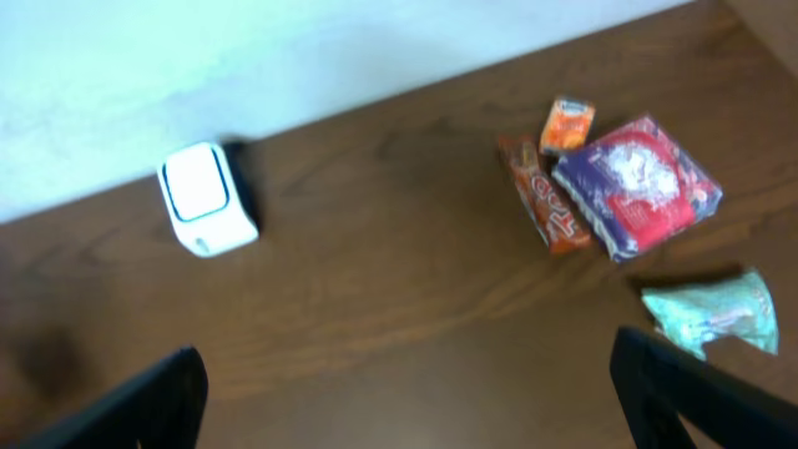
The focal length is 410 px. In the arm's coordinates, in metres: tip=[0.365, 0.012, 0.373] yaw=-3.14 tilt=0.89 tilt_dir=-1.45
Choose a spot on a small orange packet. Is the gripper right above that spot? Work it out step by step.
Small orange packet: at (566, 237)
Where the gripper would land: (445, 409)
Error right in the image ≈ 0.145 m
Error up in the image ≈ 0.178 m
Image right, in the arm's axes = (cos(yaw), sin(yaw)) = (cos(-3.14), sin(-3.14)) = (-1.000, -0.002)
Image up, in the arm's axes = (-sin(yaw), cos(yaw)) = (0.002, -1.000)
Move = error right × image right + error up × image up = 0.145 × (-1.000, -0.002) + 0.178 × (0.002, -1.000) = (-0.145, -0.178) m
New position = tip + move = (0.365, 0.012) + (-0.145, -0.178) = (0.220, -0.166) m
Distance to move = √((-0.145)² + (-0.178)²) = 0.230 m
Lined up (within 0.02 m)? 0.230 ≥ 0.02, so no
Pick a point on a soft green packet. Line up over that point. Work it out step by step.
Soft green packet: at (702, 312)
Where the gripper would land: (445, 409)
Error right in the image ≈ 0.257 m
Error up in the image ≈ 0.087 m
Image right, in the arm's axes = (cos(yaw), sin(yaw)) = (cos(-3.14), sin(-3.14)) = (-1.000, -0.002)
Image up, in the arm's axes = (-sin(yaw), cos(yaw)) = (0.002, -1.000)
Move = error right × image right + error up × image up = 0.257 × (-1.000, -0.002) + 0.087 × (0.002, -1.000) = (-0.257, -0.088) m
New position = tip + move = (0.365, 0.012) + (-0.257, -0.088) = (0.108, -0.076) m
Distance to move = √((-0.257)² + (-0.088)²) = 0.272 m
Lined up before the move (within 0.02 m)? 0.272 ≥ 0.02, so no
